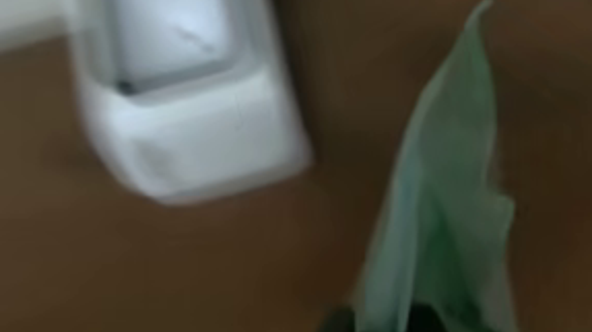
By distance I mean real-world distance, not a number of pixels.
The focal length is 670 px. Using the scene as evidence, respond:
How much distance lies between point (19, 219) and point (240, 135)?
131mm

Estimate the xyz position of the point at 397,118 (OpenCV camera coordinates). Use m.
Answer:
(0.055, -0.026, 0.359)

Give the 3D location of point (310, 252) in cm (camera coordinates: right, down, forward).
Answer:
(0.8, 4.2, 33.2)

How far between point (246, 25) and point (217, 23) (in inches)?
0.55

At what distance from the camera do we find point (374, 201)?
13.34 inches

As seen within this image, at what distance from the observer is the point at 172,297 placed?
13.14 inches

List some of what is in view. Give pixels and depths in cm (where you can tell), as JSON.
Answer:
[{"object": "green packet", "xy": [438, 219]}, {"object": "white scanner", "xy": [184, 54], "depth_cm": 31.7}]

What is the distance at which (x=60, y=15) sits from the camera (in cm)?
43.4

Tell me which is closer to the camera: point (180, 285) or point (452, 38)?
point (180, 285)

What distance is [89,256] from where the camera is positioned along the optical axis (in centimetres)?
35.1

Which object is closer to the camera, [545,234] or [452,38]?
[545,234]

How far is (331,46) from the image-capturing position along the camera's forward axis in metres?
0.388

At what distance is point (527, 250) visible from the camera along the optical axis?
1.026 feet

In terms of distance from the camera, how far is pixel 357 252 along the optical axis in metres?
0.328

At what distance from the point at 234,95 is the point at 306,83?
0.255 ft

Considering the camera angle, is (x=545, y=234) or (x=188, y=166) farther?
(x=188, y=166)

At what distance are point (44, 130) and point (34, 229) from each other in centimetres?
6.0

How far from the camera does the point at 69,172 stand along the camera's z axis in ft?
1.237
